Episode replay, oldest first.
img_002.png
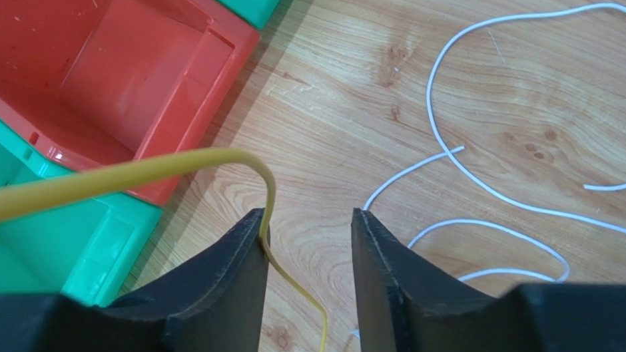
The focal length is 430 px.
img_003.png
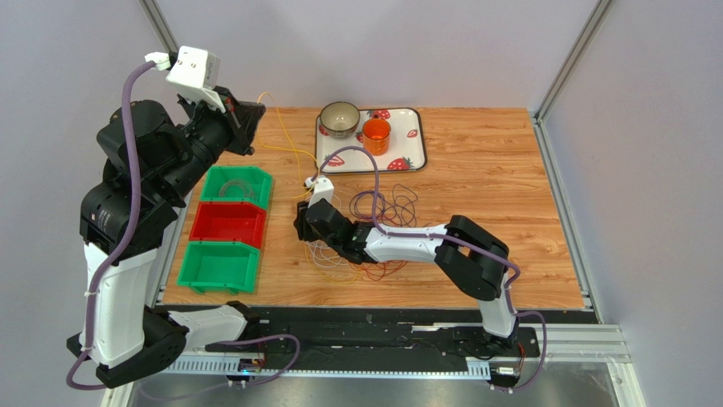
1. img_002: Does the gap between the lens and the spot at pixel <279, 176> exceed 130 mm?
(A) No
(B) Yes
(B) Yes
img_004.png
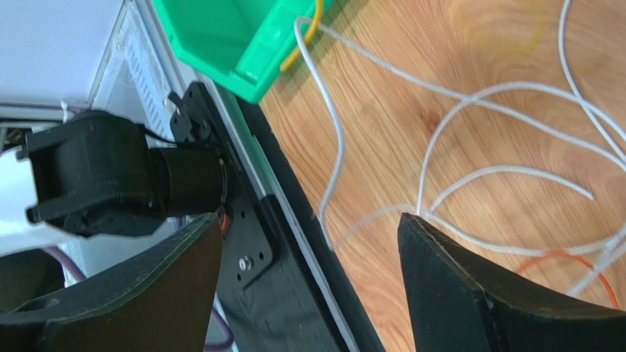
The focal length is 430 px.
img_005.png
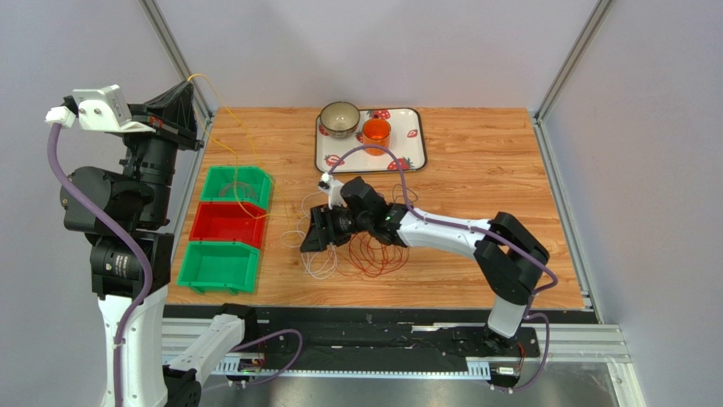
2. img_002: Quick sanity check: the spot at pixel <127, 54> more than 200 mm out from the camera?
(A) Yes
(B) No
(A) Yes
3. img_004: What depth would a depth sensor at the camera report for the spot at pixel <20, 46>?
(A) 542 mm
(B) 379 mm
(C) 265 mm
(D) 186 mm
(A) 542 mm
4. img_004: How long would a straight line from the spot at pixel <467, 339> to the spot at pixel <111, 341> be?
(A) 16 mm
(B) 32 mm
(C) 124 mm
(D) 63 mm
(D) 63 mm
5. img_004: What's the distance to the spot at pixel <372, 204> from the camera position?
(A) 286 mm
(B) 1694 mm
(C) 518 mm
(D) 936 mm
(A) 286 mm
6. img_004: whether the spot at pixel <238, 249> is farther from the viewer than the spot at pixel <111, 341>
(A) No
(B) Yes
(B) Yes
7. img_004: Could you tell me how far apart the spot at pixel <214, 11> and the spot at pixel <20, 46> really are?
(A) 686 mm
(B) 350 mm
(B) 350 mm
